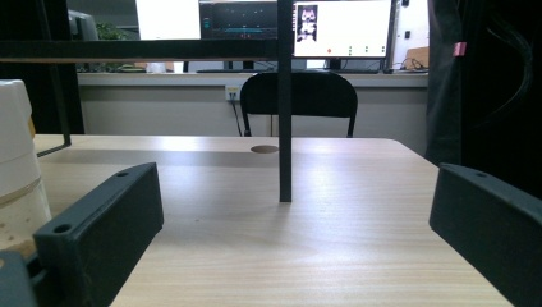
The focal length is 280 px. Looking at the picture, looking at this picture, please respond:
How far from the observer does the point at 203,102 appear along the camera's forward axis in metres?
1.577

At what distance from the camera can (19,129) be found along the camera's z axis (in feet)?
0.418

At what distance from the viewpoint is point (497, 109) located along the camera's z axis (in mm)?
1112

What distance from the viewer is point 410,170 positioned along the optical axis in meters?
0.371

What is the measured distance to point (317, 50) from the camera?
1747mm

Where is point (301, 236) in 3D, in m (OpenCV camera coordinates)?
(0.024, 0.065, 0.219)

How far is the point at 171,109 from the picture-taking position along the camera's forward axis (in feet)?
5.214

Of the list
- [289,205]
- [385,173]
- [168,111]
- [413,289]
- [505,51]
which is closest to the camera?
[413,289]

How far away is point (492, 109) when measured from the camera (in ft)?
3.789

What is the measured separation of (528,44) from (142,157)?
54.47 inches

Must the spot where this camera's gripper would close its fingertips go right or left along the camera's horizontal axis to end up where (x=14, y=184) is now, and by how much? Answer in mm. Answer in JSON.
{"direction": "left", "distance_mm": 127}

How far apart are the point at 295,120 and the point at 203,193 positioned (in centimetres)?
126.0

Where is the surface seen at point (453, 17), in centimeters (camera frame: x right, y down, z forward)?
(75.0, -55.9, 113.3)

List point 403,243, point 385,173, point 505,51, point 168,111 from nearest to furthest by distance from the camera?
point 403,243, point 385,173, point 505,51, point 168,111

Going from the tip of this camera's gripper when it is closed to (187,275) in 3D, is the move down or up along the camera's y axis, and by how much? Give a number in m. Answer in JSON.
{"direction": "down", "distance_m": 0.070}

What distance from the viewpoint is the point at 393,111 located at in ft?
4.927

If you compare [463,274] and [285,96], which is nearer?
[463,274]

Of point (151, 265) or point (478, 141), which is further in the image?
point (478, 141)

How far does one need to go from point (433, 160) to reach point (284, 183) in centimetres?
124.6

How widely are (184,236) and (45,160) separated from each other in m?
0.342

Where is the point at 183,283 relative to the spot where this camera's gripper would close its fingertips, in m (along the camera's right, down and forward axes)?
(-0.061, 0.072, 0.055)

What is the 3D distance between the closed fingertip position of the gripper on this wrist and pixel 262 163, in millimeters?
300

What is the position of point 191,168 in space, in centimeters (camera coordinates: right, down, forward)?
(-10.9, 2.0, 38.4)

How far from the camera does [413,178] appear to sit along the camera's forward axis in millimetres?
343

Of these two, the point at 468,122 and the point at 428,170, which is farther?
the point at 468,122

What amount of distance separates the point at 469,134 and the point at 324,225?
49.56 inches

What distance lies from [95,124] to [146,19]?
2594 mm
